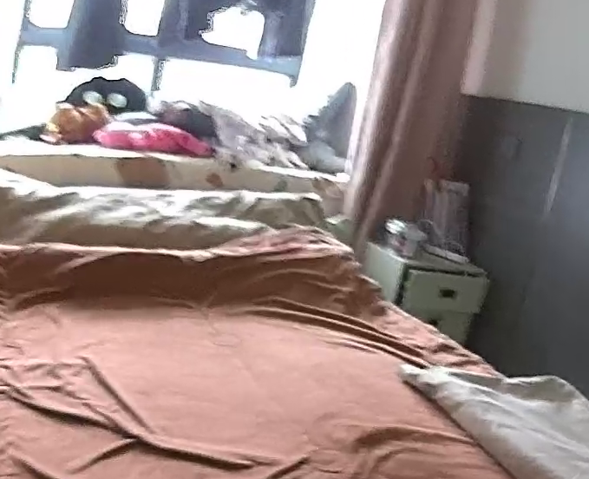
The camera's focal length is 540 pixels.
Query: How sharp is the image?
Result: Somewhat blurry and soft
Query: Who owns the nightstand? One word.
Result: Unknown
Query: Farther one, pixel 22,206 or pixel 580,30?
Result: pixel 580,30
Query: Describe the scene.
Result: A bed with a wrinkled, reddish-brown cover fills most of the view, with a pale cloth at its lower right. Behind it, stuffed toys and other soft items sit on a ledge by a bright window. A curtain hangs to the right, near a light-coloured nightstand with some items on top.
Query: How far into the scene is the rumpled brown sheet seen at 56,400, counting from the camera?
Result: 0.613 meters
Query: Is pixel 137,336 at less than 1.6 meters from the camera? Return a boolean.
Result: true
